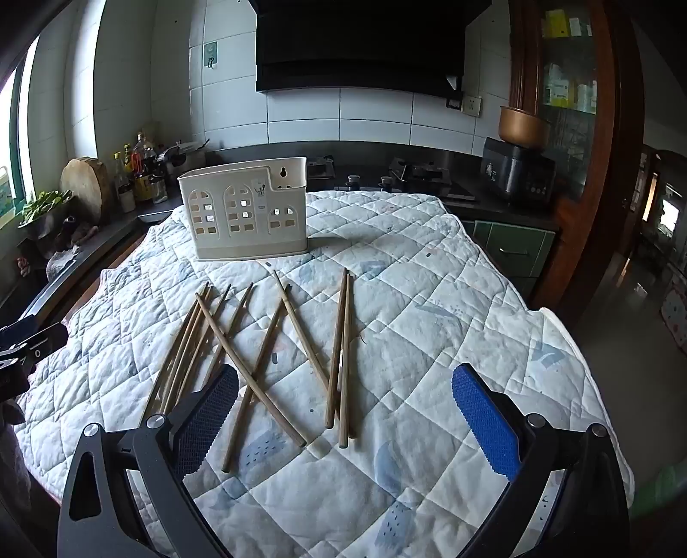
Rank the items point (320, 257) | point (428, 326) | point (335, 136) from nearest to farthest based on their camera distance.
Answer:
point (428, 326), point (320, 257), point (335, 136)

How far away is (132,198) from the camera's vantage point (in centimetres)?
74.2

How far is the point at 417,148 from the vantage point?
3.506 feet

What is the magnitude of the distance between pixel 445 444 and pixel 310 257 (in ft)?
1.042

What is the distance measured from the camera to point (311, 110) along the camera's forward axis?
0.982m

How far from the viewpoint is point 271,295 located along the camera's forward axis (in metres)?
0.326

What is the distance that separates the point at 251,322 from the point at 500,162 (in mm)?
988

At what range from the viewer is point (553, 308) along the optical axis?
83.8 cm

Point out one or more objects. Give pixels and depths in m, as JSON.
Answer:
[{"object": "soft quilted cloth", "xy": [430, 301], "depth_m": 0.324}, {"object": "cream utensil holder", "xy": [247, 215], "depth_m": 0.361}]

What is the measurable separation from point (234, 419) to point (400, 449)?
5.43 inches

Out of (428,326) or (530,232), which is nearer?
(428,326)

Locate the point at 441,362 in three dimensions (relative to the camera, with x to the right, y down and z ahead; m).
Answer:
(0.099, 0.070, 0.248)

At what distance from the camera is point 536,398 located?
19.1 cm

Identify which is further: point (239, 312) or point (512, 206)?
point (512, 206)

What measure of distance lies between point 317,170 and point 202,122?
71.3cm

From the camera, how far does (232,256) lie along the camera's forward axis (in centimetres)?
39.4

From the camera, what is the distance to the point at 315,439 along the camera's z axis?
185 mm

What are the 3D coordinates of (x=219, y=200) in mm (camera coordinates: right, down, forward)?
(-178, -133, 337)
